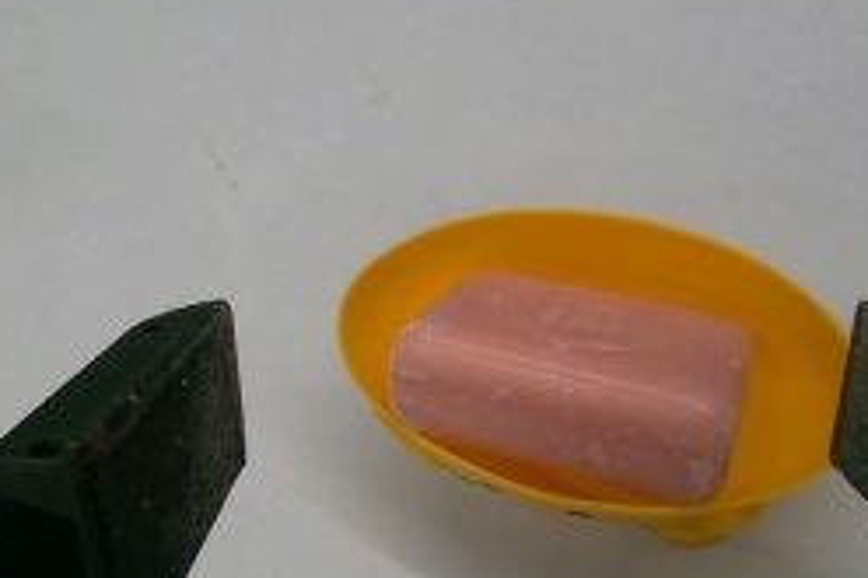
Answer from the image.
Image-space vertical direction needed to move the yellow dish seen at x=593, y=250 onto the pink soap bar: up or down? Down.
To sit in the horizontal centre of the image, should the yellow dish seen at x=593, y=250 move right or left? Left.
